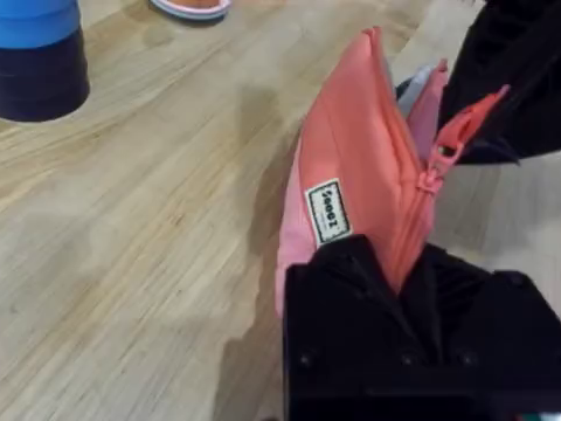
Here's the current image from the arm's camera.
The depth of pixel (102, 357) is 21.3 centimeters.
The depth of the blue cylindrical bottle @ (16, 53) is 24.4 centimeters.
Along the camera's viewing axis, pixel (113, 354) is 21.5 centimeters out.
Pixel (521, 223) sits 35.5 centimeters from the camera.
